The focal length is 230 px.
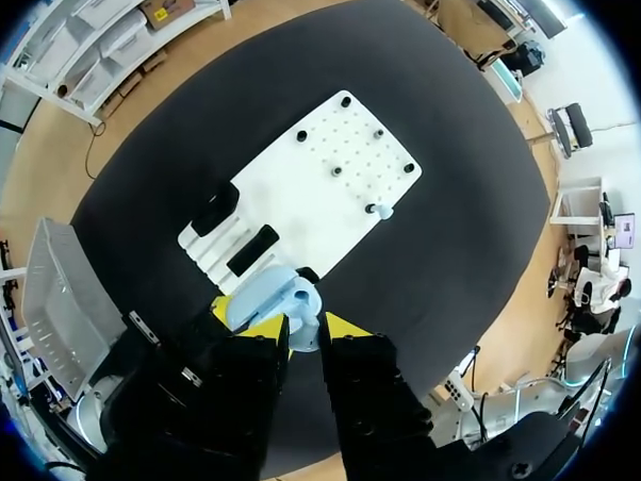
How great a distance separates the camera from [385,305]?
0.290 metres

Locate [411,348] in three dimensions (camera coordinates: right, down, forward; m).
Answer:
(0.143, 0.169, 0.303)

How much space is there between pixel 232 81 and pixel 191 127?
0.088 metres

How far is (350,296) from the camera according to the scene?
0.923 feet

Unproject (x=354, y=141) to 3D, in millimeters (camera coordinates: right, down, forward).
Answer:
(43, -126, 264)

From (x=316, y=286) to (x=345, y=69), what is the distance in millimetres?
312

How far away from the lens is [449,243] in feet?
0.985

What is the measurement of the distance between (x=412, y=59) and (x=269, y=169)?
328 millimetres

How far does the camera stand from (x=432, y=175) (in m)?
0.290

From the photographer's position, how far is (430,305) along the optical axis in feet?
0.992

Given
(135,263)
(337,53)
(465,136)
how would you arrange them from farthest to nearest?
(465,136) > (337,53) > (135,263)

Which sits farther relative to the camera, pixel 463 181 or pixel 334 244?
pixel 463 181

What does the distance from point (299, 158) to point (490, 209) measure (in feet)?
1.090

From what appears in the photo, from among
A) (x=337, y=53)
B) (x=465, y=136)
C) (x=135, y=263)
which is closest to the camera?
(x=135, y=263)

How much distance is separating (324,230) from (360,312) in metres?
0.119

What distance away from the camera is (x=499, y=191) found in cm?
31.5

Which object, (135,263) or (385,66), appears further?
(385,66)

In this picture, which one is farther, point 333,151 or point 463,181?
point 463,181

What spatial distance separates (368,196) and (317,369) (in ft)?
0.805

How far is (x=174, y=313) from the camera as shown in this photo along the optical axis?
0.813ft

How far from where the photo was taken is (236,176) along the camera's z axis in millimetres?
245

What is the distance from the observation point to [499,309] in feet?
1.093

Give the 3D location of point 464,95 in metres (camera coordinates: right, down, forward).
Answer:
(0.279, -0.273, 0.296)
